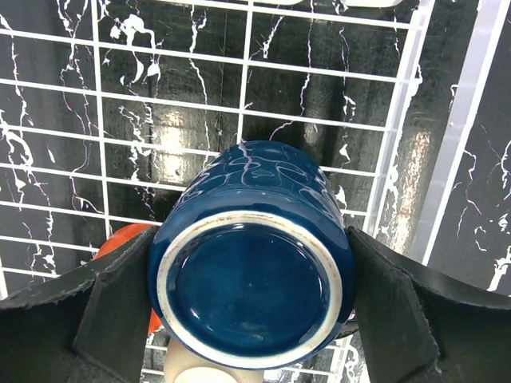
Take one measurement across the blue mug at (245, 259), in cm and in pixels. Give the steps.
True size ~ 7.5 cm
Edges: (148, 287), (343, 231)
Size in pixels = sqrt((343 - 148)**2 + (287 - 231)**2) = 203 px
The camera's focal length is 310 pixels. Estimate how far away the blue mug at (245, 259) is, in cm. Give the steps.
Depth = focal length * true size / size in pixels = 310 * 7.5 / 203 = 11.5 cm
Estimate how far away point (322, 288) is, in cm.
11.4
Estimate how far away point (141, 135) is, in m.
0.23
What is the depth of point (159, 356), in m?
0.30
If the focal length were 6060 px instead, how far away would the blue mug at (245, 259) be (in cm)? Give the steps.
Depth = focal length * true size / size in pixels = 6060 * 7.5 / 203 = 223.9 cm
